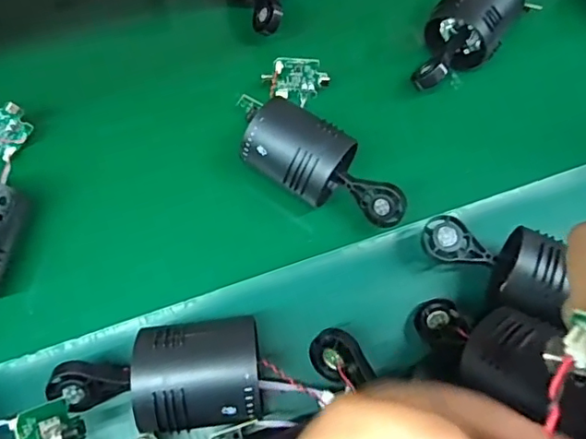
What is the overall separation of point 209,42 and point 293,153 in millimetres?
445

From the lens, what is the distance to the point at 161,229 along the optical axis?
2.536ft

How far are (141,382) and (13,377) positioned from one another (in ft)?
0.363

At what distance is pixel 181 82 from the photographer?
0.738 metres

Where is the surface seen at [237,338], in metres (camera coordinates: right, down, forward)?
(-0.030, 0.061, 0.296)

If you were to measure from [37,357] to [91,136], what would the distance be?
0.468 metres

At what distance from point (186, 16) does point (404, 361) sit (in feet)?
1.831

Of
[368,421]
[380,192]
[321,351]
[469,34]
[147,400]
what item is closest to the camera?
[368,421]

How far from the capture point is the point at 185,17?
699 millimetres

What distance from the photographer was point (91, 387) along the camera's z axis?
0.997 feet

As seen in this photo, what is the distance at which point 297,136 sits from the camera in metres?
0.341

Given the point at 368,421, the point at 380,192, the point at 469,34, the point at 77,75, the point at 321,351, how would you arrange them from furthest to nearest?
the point at 77,75 → the point at 469,34 → the point at 380,192 → the point at 321,351 → the point at 368,421

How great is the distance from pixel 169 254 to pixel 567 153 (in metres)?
0.539

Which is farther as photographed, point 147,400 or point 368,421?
point 147,400

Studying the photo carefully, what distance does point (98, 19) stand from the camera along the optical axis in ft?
2.252

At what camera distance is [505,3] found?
38.7cm

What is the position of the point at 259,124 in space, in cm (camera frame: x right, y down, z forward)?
(-2.2, -6.5, 34.6)

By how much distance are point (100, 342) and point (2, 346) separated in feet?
1.129

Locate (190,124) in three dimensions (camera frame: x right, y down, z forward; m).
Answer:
(-0.151, -0.144, 0.762)

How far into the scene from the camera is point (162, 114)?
750mm

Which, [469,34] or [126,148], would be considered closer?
[469,34]

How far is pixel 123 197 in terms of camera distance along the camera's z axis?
762 mm

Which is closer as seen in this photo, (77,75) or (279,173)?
(279,173)
